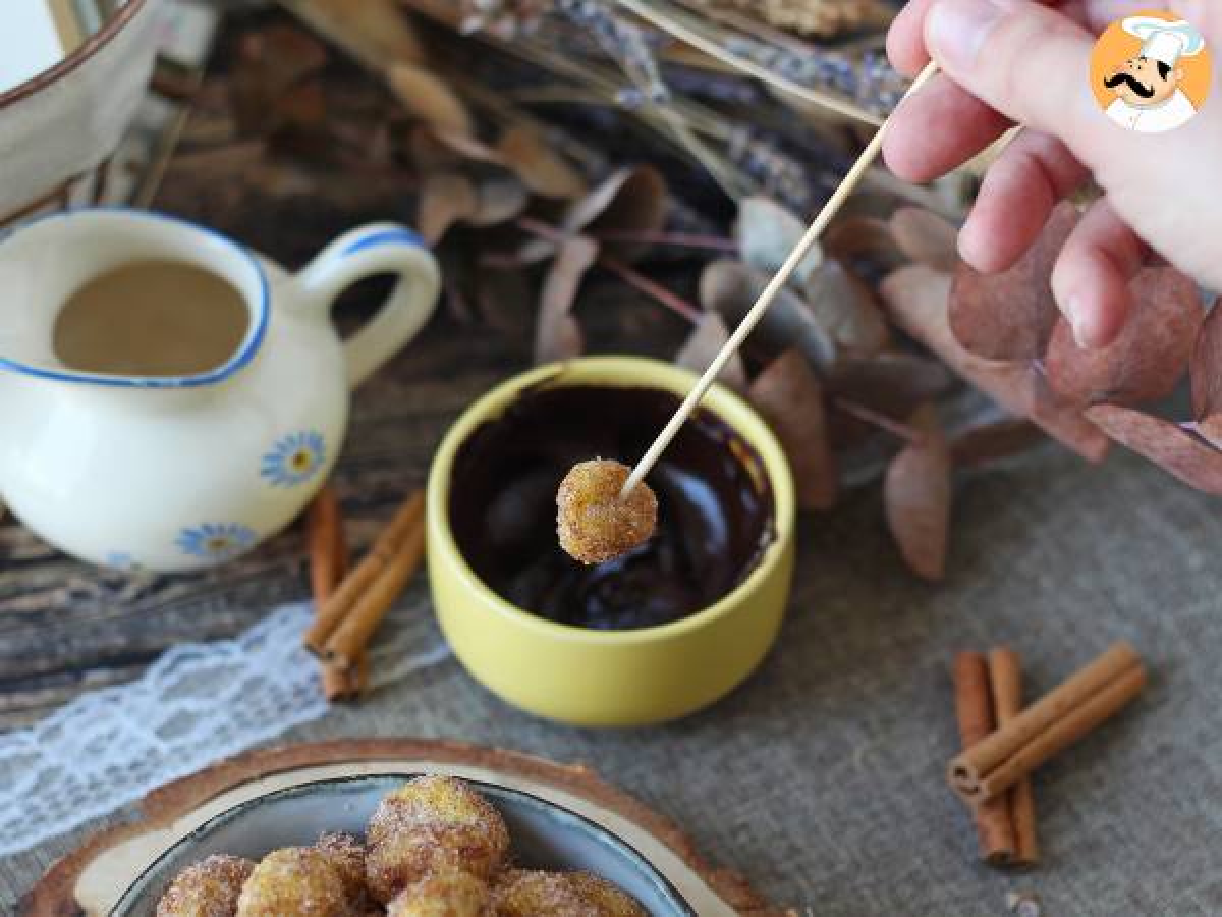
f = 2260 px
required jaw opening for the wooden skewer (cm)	0.3
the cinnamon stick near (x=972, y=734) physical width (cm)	0.9
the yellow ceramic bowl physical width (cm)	9.2
